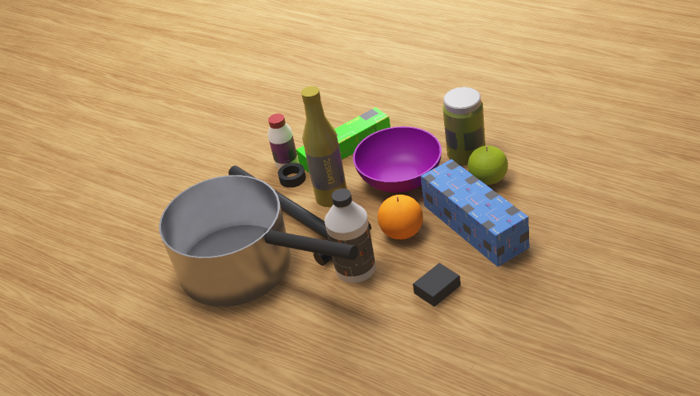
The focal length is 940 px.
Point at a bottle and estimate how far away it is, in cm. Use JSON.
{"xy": [321, 149], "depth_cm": 159.1}
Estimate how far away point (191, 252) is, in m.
1.63
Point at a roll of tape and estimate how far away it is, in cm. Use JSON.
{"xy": [293, 179], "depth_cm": 172.1}
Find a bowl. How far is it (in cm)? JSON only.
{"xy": [397, 157], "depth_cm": 174.1}
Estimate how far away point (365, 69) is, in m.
2.00
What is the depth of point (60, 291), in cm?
160.9
